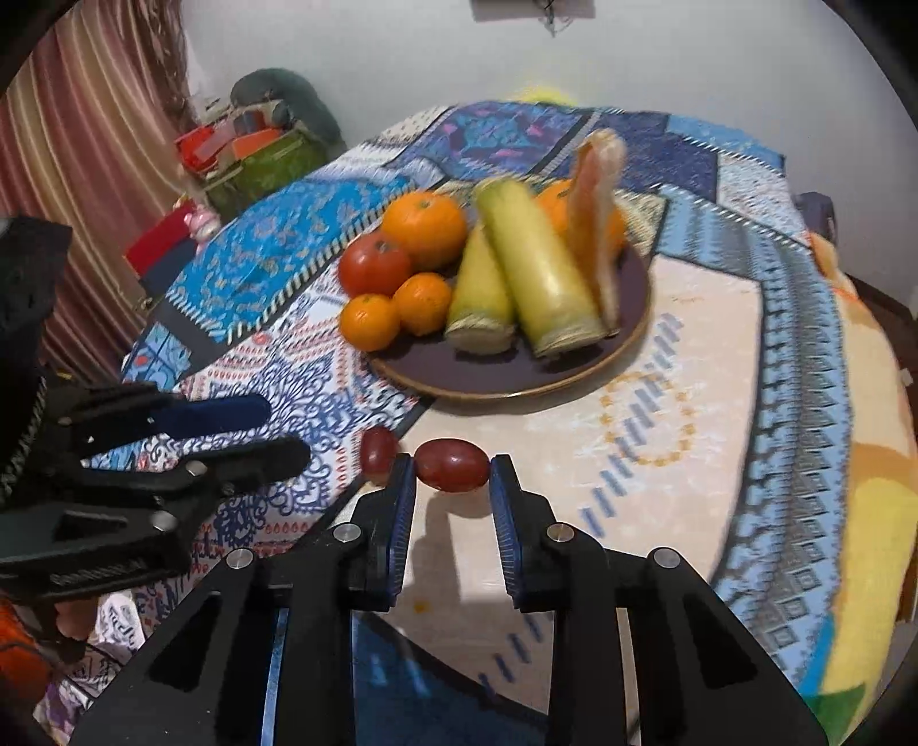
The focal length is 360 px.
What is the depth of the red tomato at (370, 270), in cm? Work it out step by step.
Actual size ≈ 4.0 cm
Edge pixels: (348, 295), (393, 245)
Apparent size = sqrt((393 - 348)^2 + (295 - 245)^2) = 67 px
Depth = focal length * actual size / apparent size = 360 * 4.0 / 67 = 21.5 cm
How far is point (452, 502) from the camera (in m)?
0.15
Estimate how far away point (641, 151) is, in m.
0.32
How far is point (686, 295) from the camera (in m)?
0.19
